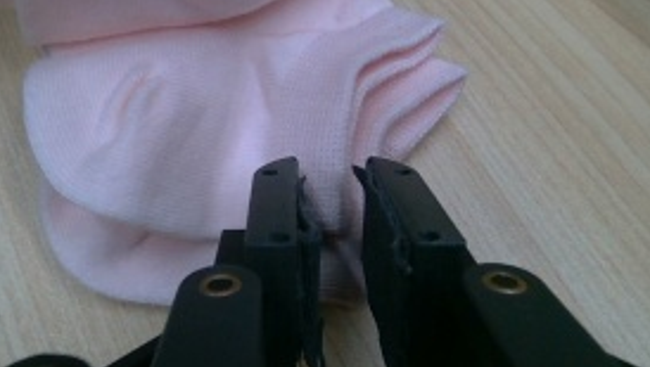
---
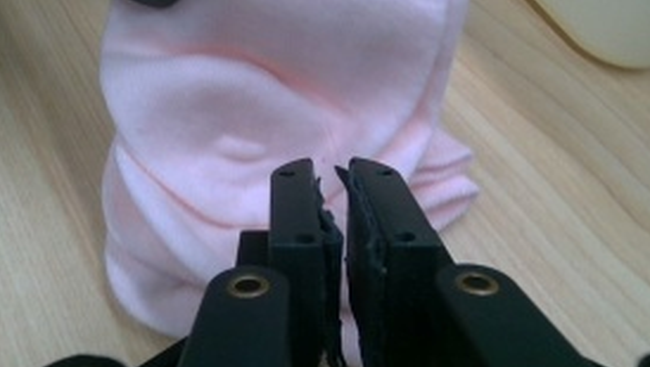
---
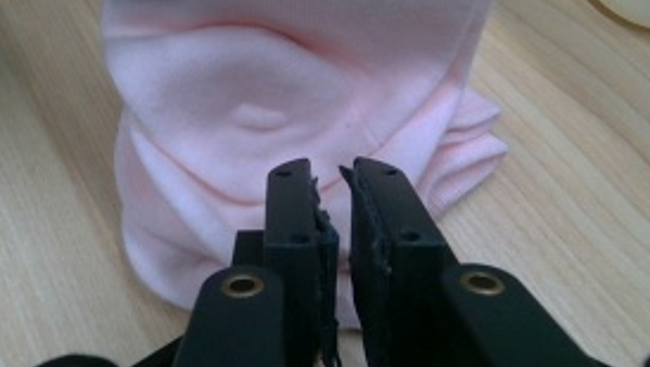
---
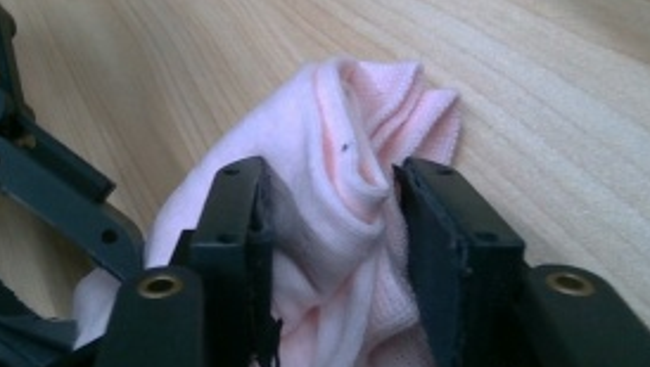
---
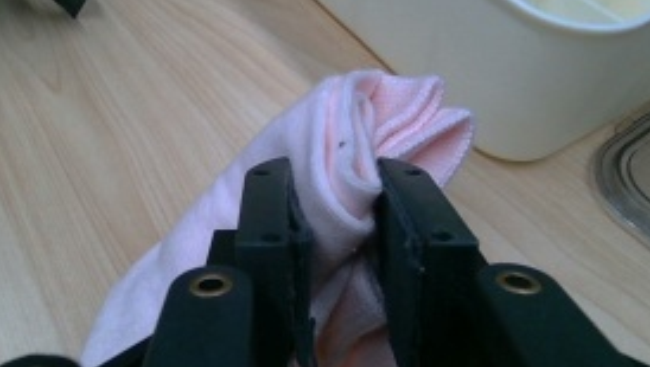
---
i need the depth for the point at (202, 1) 0.297 meters
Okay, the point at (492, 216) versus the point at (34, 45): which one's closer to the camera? the point at (492, 216)
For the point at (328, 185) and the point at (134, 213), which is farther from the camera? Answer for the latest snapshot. the point at (134, 213)
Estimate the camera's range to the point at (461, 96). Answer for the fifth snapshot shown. 0.224 meters
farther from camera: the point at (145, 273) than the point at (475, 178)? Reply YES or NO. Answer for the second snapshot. NO
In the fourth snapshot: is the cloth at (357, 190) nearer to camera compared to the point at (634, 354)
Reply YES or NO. NO
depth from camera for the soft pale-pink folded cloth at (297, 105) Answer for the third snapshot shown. 0.102 meters
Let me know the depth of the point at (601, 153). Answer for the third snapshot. 0.159 meters
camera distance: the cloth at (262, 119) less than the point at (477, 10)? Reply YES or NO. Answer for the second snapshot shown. YES
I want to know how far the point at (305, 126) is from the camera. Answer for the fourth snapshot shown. 0.094 meters
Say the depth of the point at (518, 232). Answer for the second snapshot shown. 0.156 meters
